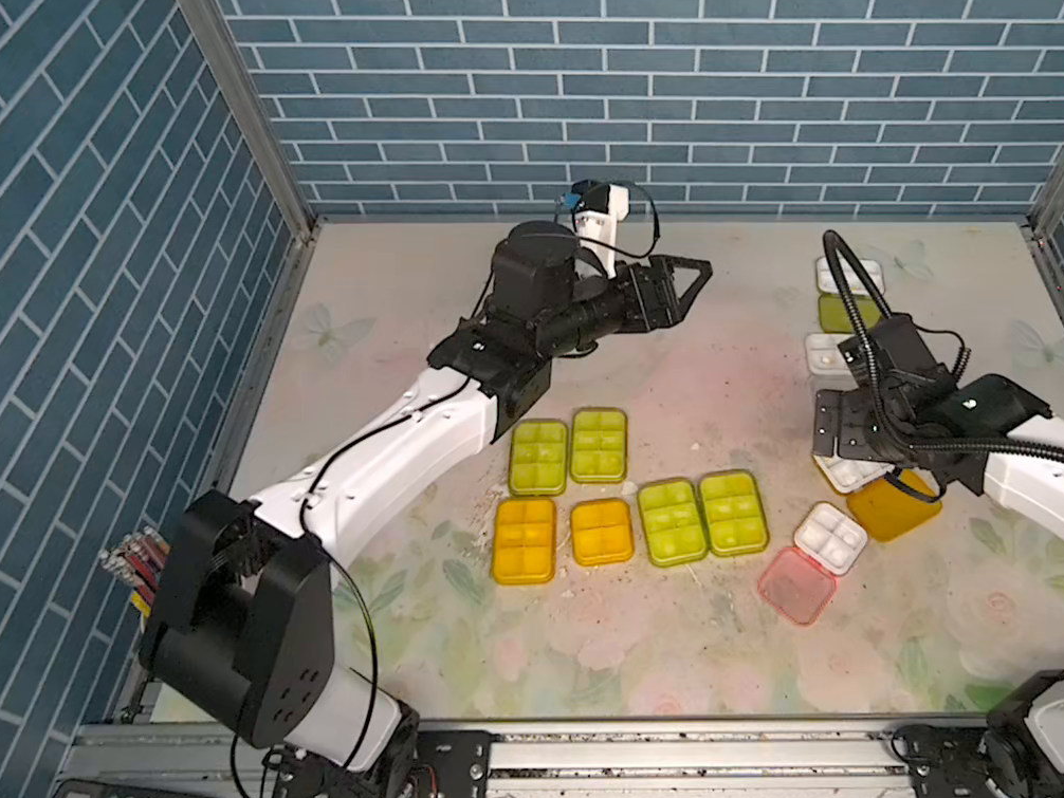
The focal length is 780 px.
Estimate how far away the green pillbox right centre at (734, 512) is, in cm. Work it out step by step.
Opposite edges: (727, 471), (740, 554)
True size ≈ 9.8 cm
Apparent size = √((740 - 727)² + (554 - 471)²) = 84 px
Depth = focal length × true size / apparent size = 780 × 9.8 / 84 = 91.0 cm
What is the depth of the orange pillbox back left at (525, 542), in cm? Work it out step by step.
Opposite edges: (525, 498), (525, 585)
True size ≈ 9.5 cm
Apparent size = 585 - 498 = 87 px
Depth = focal length × true size / apparent size = 780 × 9.5 / 87 = 85.2 cm
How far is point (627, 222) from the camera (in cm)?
73.9
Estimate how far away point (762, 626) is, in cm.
84.6
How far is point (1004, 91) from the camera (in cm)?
109.0
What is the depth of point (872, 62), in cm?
105.4
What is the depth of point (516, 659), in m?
0.83
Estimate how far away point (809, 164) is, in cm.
119.5
